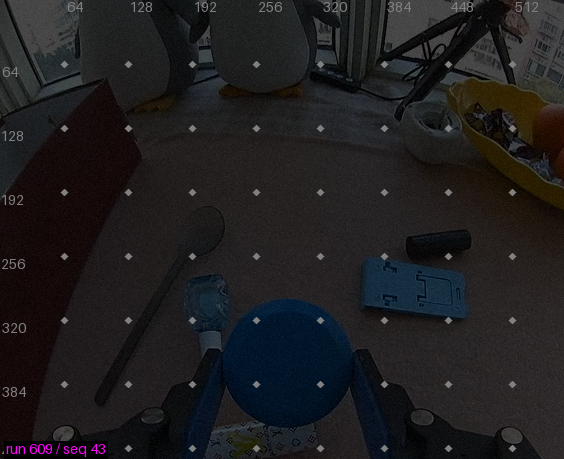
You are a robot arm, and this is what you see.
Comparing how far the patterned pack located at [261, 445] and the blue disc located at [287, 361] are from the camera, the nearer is the blue disc.
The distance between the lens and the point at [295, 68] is 333 mm.
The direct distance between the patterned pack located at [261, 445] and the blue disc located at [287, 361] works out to 79 mm.
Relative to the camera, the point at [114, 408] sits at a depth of 160 mm.
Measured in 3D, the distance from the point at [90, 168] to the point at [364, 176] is 237 mm.
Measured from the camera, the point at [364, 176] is 268 mm away.
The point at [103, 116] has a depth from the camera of 234 mm.
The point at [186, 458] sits 59 mm from the camera.
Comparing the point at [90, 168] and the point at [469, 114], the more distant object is the point at [469, 114].
